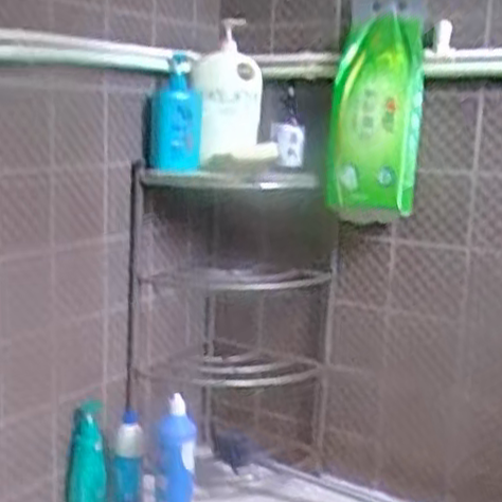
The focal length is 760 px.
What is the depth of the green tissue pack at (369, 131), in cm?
139.0
